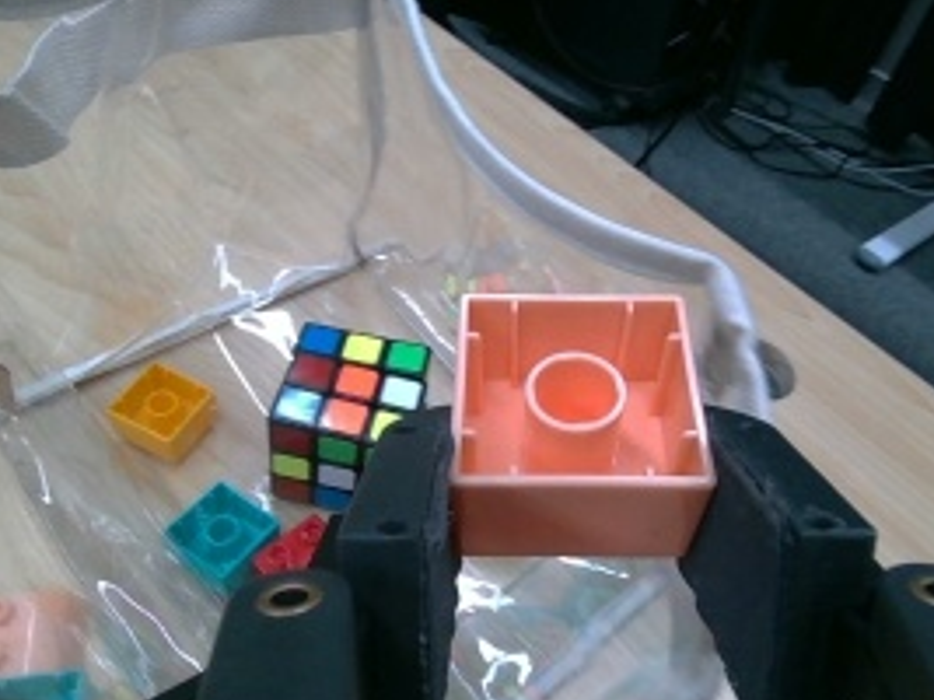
Suppose the robot spins its wrist half a turn around the camera's viewing axis. Would the yellow block at column 159, row 411 then appear left or right of the colour cube at column 348, row 414?
Right

In a selfie-style mirrored version of this photo, is the yellow block at column 159, row 411 on the right side?
Yes

If the teal block at column 222, row 530 were pushed sideways toward the image's nearest edge, would it go left or right?
Left

